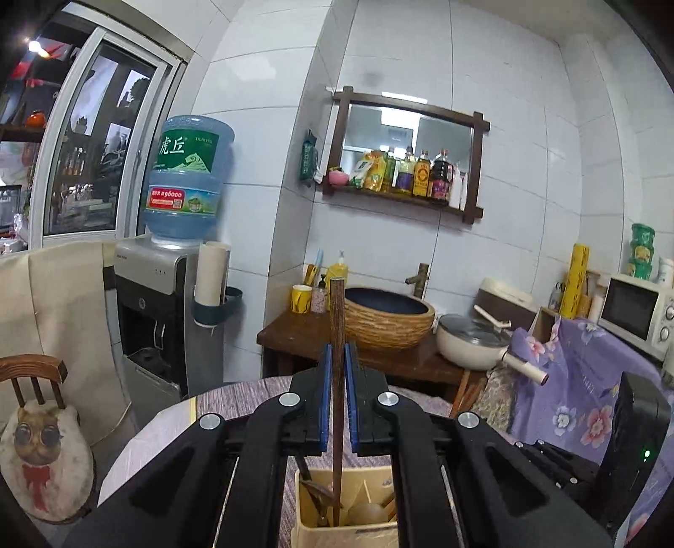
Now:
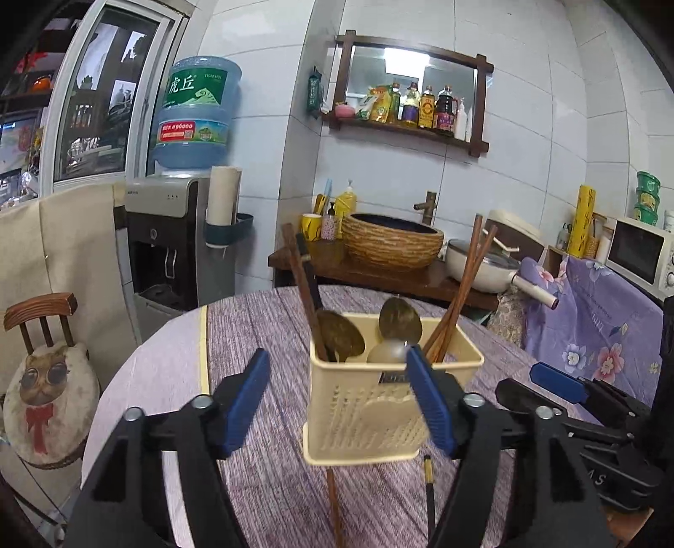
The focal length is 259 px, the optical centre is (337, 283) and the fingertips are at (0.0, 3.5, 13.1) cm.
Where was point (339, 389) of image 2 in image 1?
[321, 536]
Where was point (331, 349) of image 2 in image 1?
[316, 496]
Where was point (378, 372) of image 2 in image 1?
[353, 527]
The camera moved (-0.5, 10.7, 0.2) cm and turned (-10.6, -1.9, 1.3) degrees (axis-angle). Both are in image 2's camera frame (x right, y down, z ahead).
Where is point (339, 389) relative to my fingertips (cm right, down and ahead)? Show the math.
Match in image 1: (321, 536)
Lens distortion: too large to triangulate
Depth by eye ≈ 17.1 cm
Right of the camera ≈ 0.1 cm
Down from the camera ≈ 7.4 cm
From the fingertips = (right, down, depth) − fingertips = (0.1, 7.4, 17.1) − (0.0, 3.5, 13.1) = (0.1, 3.9, 4.0) cm
Between the fingers? no
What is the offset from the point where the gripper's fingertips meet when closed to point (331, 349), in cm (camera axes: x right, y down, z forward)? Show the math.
Match in image 1: (316, 496)
Lens distortion: too large to triangulate
Depth by eye ≈ 18.3 cm
Right of the camera ≈ -0.5 cm
Down from the camera ≈ 4.8 cm
From the fingertips = (right, down, depth) − fingertips = (-0.5, 4.8, 18.3) − (0.0, 3.5, 13.1) = (-0.5, 1.3, 5.2) cm
Between the fingers? no
